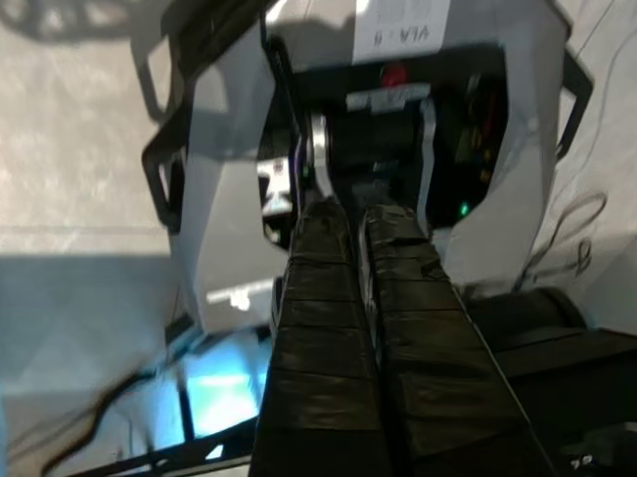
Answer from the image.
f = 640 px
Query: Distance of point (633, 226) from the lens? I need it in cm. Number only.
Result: 154.6
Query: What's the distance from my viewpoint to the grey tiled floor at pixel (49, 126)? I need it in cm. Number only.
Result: 95.7
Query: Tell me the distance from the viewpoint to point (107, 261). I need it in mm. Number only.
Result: 1220
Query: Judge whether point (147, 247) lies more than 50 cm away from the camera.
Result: Yes.
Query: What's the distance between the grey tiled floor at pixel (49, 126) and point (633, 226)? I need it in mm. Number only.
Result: 1315
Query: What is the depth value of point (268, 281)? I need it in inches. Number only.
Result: 37.5
